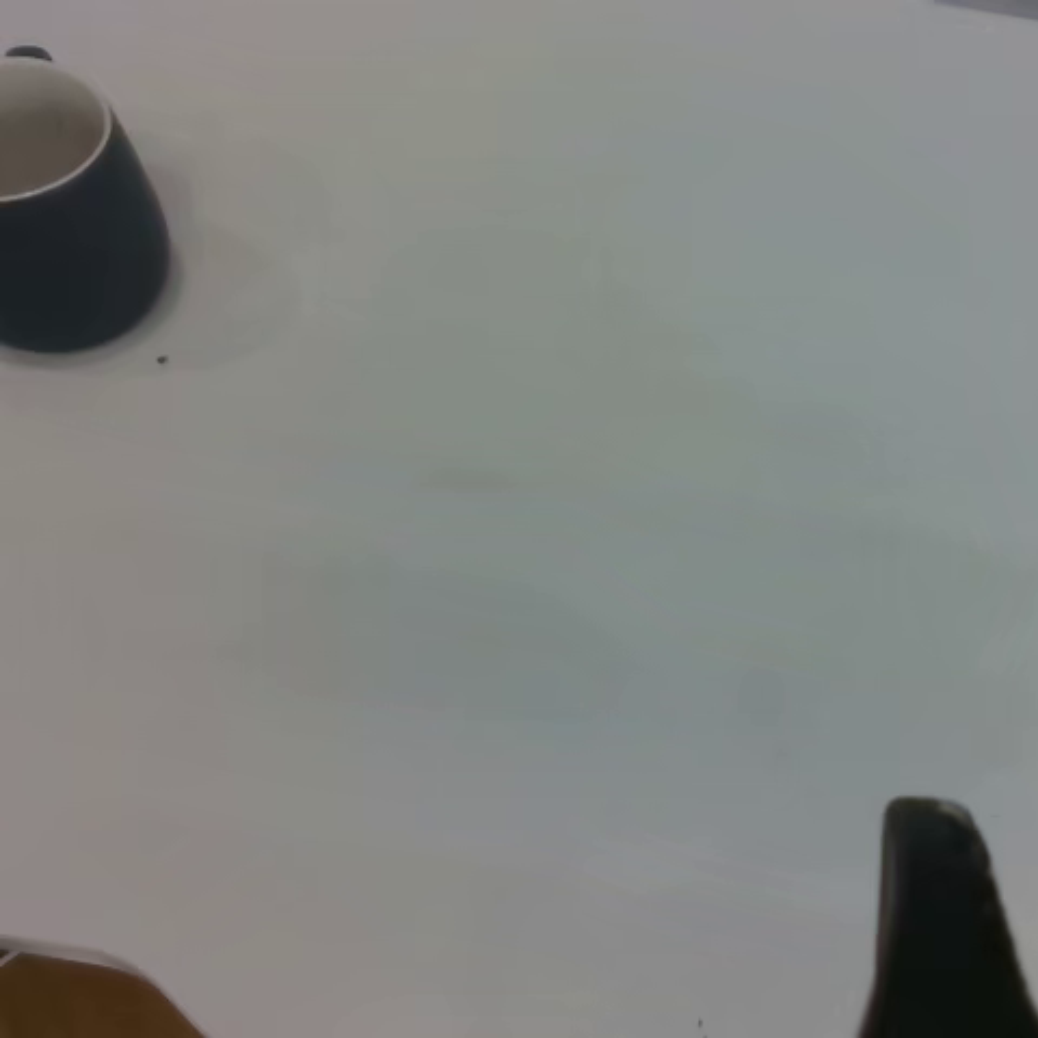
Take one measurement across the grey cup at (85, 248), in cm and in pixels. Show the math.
Real size ≈ 10.5 cm
Opposite edges: (85, 83), (85, 349)
Size in the image = 349 - 83 = 266 px
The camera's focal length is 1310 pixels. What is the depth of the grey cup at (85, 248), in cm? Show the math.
Depth = focal length * real size / size in the image = 1310 * 10.5 / 266 = 51.7 cm
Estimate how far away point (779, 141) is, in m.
0.642
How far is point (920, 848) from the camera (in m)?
0.114
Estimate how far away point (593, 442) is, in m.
0.549
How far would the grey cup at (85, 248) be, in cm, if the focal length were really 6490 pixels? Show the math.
Depth = focal length * real size / size in the image = 6490 * 10.5 / 266 = 256.2 cm
